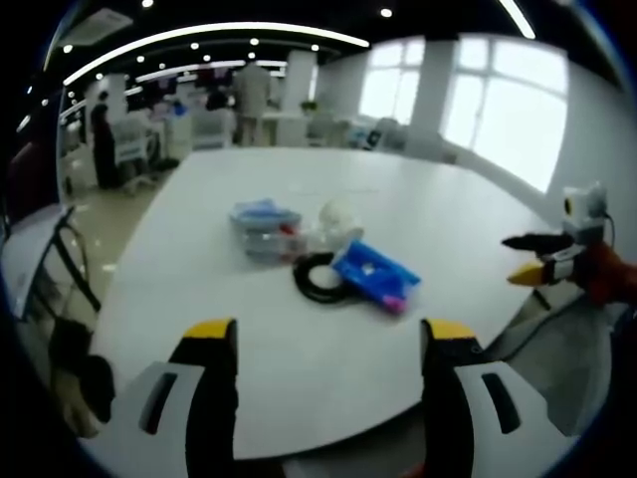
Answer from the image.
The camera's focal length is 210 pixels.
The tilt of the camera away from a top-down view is 54°.
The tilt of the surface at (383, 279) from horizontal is 22°.
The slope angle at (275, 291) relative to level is 0°.
